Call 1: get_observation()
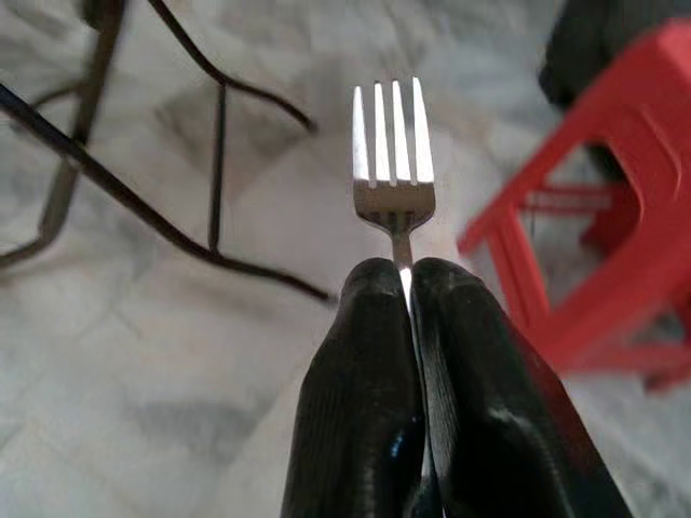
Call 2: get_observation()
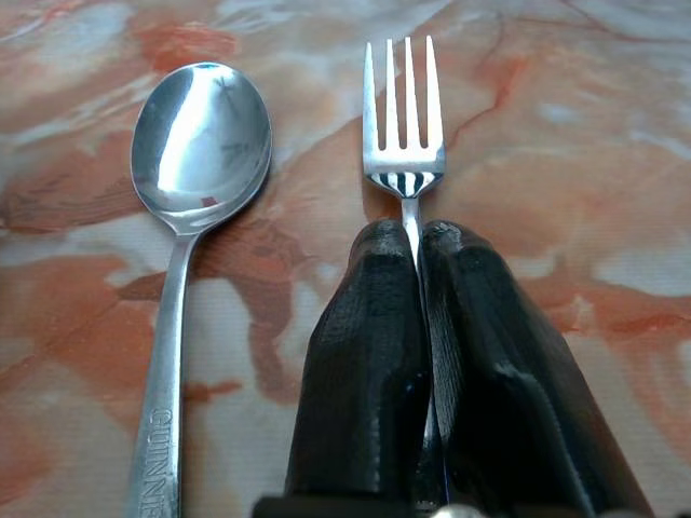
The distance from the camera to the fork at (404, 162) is 13.0 centimeters.
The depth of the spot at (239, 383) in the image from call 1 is 70.3 centimeters.
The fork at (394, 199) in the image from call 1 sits 11.9 centimeters from the camera.
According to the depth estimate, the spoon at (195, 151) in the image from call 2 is 12.7 centimeters from the camera.
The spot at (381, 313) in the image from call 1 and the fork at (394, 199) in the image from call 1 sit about 5.6 centimeters from each other.
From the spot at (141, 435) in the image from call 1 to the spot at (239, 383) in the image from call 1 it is 15.7 centimeters.
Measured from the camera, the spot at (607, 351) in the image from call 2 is 9.6 centimeters away.
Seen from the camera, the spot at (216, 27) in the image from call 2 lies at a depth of 19.9 centimeters.
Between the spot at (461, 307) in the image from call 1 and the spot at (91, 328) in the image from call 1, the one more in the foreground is the spot at (461, 307) in the image from call 1.
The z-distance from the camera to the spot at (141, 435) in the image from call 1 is 64.4 centimeters.
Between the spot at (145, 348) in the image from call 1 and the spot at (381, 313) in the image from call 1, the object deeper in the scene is the spot at (145, 348) in the image from call 1.
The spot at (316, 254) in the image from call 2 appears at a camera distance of 11.3 centimeters.
